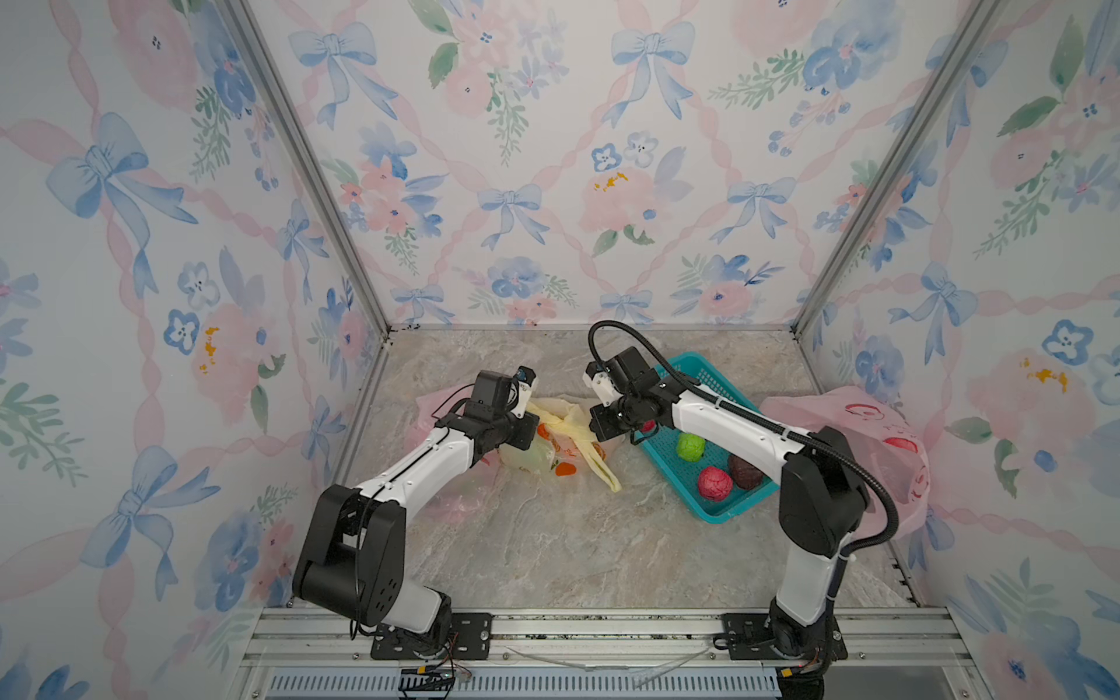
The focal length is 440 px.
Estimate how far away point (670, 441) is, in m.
1.003
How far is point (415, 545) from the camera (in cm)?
86.1
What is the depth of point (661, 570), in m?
0.835
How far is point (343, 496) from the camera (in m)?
0.460
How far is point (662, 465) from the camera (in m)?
0.856
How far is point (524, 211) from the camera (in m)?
1.009
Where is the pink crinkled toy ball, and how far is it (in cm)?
(714, 483), 87.6 cm
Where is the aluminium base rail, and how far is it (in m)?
(666, 647), 0.755 m
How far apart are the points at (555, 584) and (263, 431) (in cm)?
59.6
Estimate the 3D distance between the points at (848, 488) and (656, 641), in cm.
45.6
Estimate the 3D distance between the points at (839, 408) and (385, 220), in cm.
107.0
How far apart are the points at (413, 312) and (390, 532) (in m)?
0.908
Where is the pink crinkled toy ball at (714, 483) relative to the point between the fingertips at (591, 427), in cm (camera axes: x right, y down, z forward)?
24.6, 10.8, -2.5
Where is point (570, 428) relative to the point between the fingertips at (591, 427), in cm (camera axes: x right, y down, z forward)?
-4.5, 0.0, -1.2
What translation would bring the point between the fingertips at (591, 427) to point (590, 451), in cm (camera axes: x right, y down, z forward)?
-0.3, 4.7, -0.9
